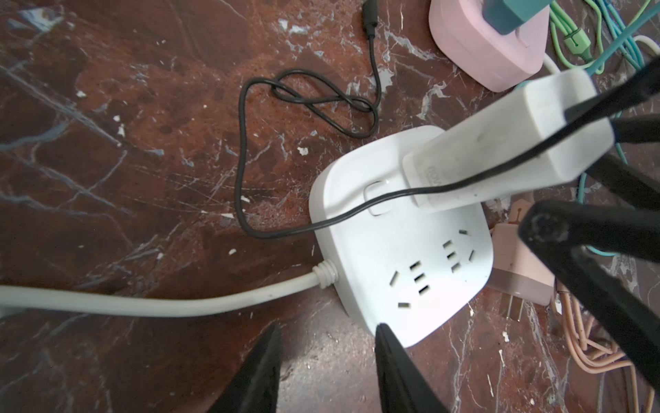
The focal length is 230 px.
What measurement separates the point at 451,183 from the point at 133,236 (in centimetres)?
13.9

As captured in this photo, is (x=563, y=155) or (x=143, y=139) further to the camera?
(x=143, y=139)

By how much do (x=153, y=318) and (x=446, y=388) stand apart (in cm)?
18.0

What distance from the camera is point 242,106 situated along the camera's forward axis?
0.121 metres

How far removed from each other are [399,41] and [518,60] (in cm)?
8.9

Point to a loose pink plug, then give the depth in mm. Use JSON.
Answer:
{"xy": [518, 282], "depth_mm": 155}

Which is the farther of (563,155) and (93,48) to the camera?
(93,48)

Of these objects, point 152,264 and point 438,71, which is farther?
point 438,71

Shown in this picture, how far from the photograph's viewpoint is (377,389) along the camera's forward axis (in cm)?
13.9

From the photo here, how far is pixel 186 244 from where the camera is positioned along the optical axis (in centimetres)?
11.1

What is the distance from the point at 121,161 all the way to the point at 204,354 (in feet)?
0.300

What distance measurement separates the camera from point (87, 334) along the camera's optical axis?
0.314 feet

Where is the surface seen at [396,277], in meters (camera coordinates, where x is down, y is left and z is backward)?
(0.033, -0.034, -0.115)

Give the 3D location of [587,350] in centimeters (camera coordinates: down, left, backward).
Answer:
(12.1, -23.2, -20.7)

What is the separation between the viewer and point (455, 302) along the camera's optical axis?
127 millimetres

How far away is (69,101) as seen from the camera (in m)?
0.101

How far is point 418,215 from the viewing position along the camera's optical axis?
0.124 metres

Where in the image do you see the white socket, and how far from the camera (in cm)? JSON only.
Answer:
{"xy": [411, 257], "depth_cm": 11.9}

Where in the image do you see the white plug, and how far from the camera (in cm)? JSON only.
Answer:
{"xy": [500, 143], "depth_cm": 7.7}

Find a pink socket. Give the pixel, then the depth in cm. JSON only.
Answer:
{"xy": [489, 46], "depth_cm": 16.6}

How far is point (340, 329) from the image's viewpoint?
0.134 meters
